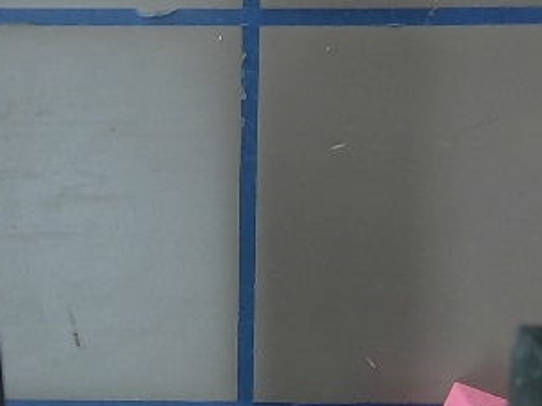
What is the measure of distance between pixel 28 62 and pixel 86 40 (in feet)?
0.116

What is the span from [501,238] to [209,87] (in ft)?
0.624

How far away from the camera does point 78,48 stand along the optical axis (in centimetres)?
46.3

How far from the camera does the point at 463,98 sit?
48.4 cm

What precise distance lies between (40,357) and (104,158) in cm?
13.0

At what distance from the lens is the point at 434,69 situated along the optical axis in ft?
1.570

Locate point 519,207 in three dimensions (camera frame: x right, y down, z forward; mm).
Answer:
(142, 2, 502)

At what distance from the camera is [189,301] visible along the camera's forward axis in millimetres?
505

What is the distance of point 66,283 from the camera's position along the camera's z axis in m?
0.498

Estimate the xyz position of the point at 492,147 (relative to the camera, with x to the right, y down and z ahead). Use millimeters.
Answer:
(125, -32, 492)

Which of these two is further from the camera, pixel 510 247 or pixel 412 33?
pixel 510 247

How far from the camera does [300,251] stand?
502mm

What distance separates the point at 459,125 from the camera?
48.8cm

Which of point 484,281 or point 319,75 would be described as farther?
point 484,281

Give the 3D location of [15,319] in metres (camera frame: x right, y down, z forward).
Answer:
(-0.153, 0.070, 0.502)

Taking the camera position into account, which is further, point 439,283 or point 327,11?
point 439,283

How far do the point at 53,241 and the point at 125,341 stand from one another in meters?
0.075

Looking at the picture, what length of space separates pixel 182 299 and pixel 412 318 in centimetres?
13.6

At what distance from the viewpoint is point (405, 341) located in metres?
0.520

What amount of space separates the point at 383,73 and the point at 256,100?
72 millimetres

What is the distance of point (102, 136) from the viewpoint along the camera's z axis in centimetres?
47.7
